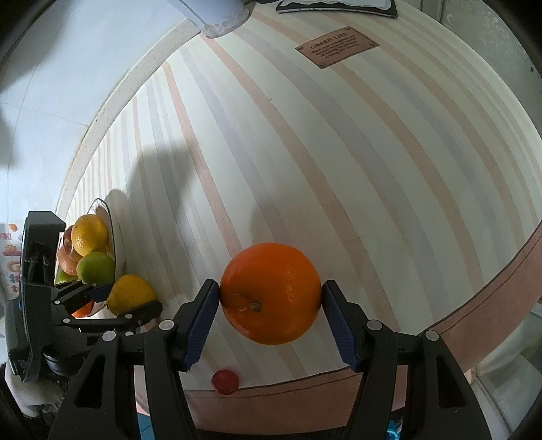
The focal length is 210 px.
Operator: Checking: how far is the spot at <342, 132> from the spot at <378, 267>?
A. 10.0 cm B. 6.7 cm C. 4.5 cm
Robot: A. 10.0 cm
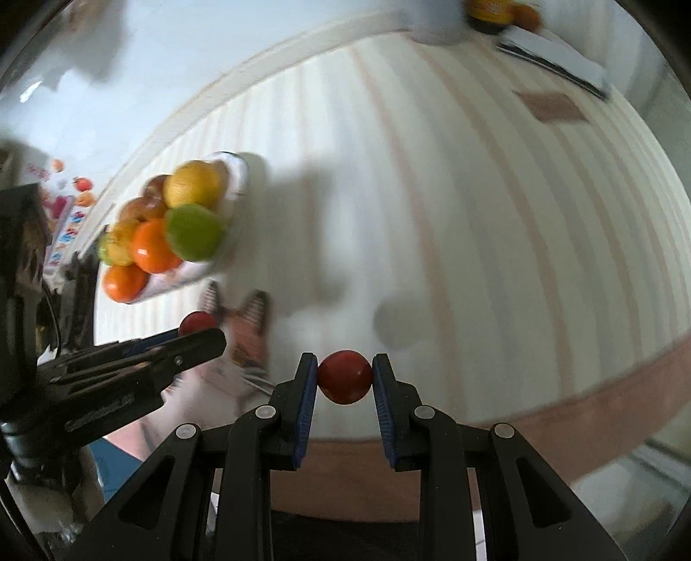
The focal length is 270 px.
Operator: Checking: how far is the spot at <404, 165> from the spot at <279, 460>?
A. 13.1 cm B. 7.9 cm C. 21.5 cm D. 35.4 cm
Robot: C. 21.5 cm
